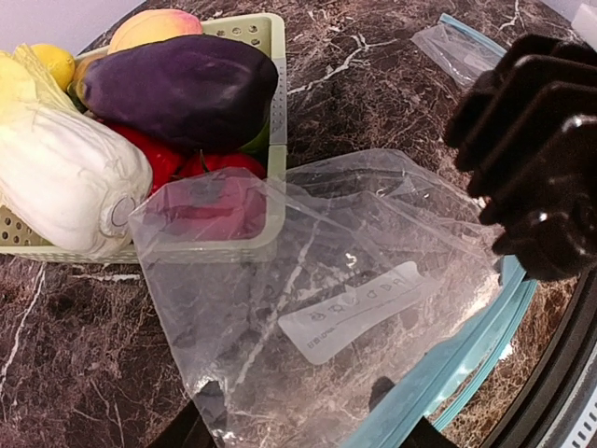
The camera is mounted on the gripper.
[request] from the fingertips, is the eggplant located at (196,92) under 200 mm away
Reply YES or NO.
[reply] YES
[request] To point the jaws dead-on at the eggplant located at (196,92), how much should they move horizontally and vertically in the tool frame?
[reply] It's 2.1 in left and 3.5 in up.
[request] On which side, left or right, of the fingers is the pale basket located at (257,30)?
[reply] Left.
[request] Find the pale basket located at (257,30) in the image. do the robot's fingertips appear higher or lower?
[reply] In the image, the robot's fingertips appear lower than the pale basket located at (257,30).
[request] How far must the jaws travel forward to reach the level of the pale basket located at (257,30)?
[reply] Around 9.3 in to go.
